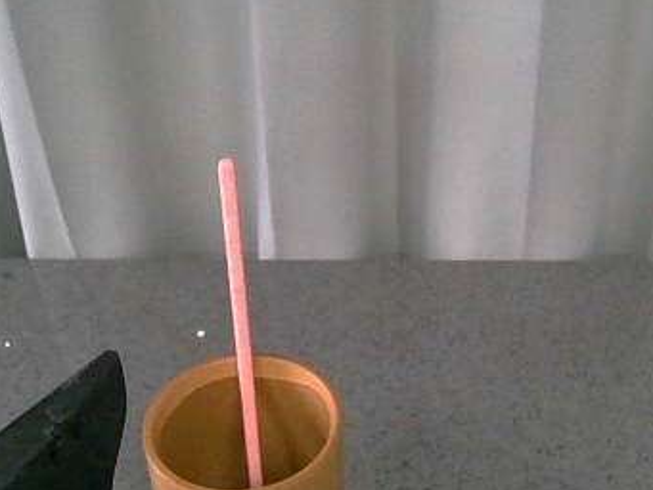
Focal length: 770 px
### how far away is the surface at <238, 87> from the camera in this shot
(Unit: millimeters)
roughly 587 mm

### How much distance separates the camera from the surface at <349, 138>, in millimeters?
roughly 584 mm

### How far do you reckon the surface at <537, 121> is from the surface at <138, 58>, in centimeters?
roughly 30.3 cm

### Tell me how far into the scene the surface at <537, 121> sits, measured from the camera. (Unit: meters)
roughly 0.558 m

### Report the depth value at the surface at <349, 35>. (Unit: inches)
roughly 21.1 in

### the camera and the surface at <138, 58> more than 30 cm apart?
yes

